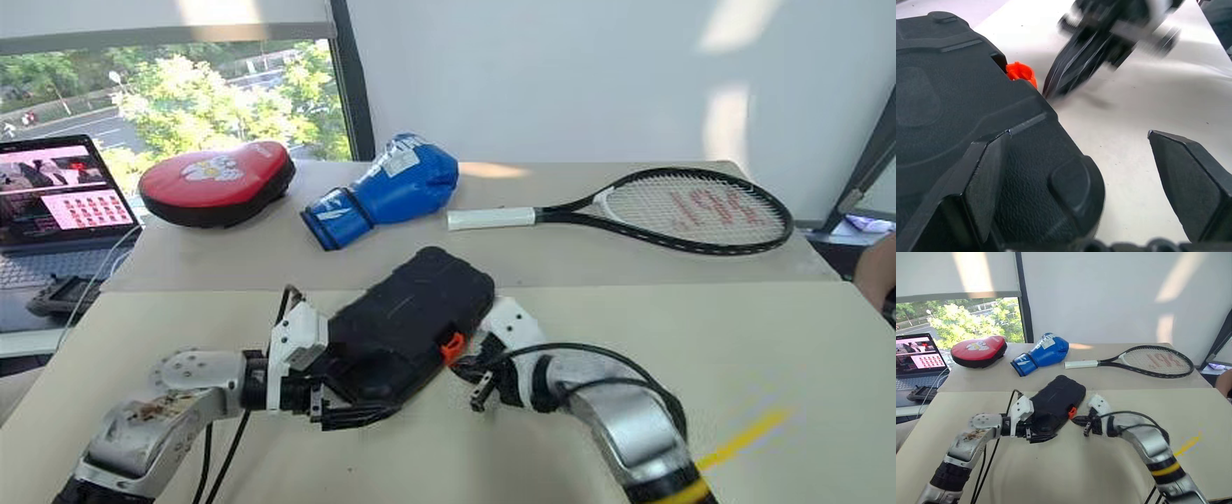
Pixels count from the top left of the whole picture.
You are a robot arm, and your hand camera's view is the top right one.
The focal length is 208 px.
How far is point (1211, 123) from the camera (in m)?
0.197
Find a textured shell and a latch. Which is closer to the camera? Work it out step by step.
Textured shell: at (953, 100), depth: about 13.7 cm
Latch: at (1021, 72), depth: about 16.5 cm
Depths: 13.7 < 16.5
Answer: textured shell
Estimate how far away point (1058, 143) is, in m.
0.121
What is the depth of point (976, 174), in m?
0.066
